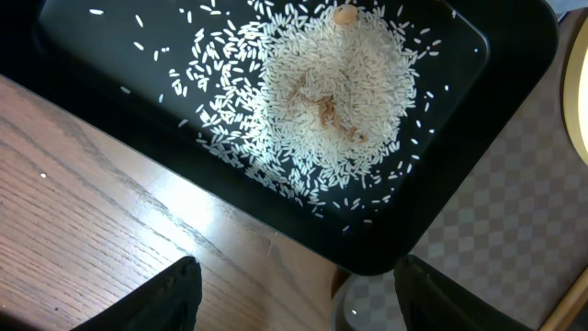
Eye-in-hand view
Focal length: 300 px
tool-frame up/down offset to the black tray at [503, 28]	6.8 cm up
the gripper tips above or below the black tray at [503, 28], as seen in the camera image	below
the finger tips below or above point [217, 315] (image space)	above
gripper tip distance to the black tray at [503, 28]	19.9 cm
